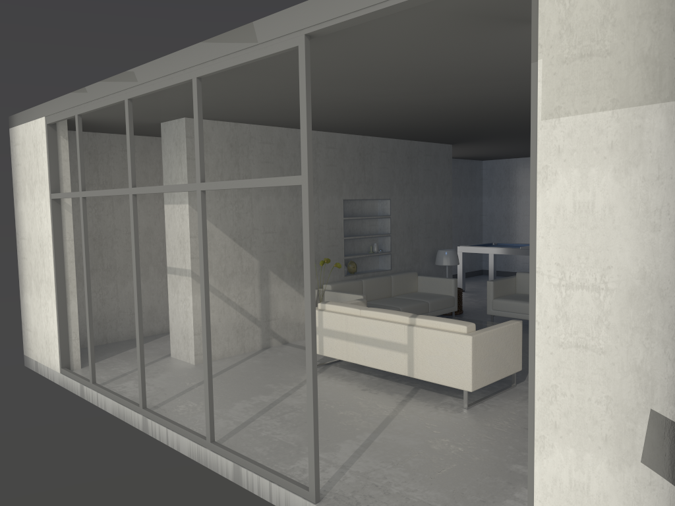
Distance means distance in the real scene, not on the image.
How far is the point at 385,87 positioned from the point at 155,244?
13.5 ft

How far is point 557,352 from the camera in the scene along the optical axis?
6.95ft

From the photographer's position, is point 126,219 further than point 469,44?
Yes

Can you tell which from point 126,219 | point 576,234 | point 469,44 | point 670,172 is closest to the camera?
point 670,172

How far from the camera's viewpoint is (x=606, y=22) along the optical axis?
192 cm

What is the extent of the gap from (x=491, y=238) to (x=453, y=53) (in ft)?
31.6

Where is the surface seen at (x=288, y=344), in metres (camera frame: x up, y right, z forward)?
(-1.07, -0.57, 6.78)

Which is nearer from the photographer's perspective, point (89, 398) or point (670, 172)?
point (670, 172)

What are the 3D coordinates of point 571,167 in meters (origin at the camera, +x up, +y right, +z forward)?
(0.30, 0.82, 2.03)

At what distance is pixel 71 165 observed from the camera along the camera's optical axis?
21.7 ft

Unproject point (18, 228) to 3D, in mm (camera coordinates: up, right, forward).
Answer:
(269, -3468, 6361)

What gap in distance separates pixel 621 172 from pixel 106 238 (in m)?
6.23

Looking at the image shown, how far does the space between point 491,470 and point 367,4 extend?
2.70 meters

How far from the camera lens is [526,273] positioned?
776 cm

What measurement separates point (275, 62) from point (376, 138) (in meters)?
4.26

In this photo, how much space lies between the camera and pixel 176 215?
237 inches

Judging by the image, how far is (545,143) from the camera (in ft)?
6.87

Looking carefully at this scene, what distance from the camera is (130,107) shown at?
4.38 meters

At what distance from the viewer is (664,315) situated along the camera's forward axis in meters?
1.86

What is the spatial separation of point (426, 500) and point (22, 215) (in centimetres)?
522

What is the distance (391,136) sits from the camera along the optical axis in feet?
25.3

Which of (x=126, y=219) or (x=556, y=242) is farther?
(x=126, y=219)

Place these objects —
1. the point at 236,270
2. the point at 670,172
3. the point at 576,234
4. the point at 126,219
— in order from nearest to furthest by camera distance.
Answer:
the point at 670,172
the point at 576,234
the point at 236,270
the point at 126,219
